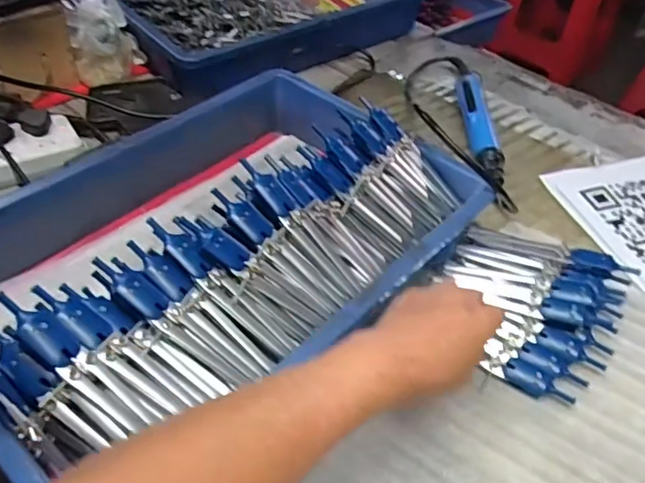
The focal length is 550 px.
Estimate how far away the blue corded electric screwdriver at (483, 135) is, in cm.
68.2
